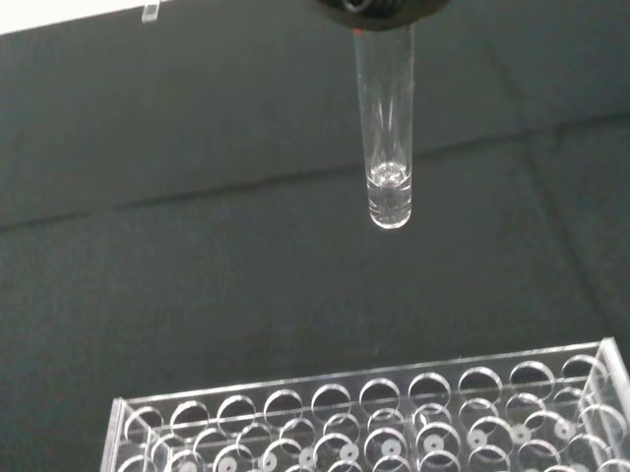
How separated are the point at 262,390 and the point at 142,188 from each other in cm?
27.9

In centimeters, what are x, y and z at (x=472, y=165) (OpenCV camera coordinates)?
(12.2, -5.6, 47.5)

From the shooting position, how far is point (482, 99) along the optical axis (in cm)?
52.1

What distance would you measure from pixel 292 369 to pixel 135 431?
0.11 meters

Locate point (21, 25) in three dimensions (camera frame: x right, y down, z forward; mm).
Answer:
(-377, -270, 771)

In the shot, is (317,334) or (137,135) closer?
(317,334)

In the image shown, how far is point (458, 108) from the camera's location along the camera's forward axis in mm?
521

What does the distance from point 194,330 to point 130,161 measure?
0.21 meters

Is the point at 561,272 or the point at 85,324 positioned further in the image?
the point at 85,324

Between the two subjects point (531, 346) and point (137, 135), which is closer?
point (531, 346)

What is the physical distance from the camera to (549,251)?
1.351ft

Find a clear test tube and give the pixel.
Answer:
(385, 129)

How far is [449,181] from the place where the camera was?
46.9 centimetres

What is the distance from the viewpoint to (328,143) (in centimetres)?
52.4

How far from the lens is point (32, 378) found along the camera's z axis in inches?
16.71

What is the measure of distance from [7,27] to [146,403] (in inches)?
25.57

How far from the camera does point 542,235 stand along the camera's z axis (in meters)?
0.42

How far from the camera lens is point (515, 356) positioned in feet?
0.98
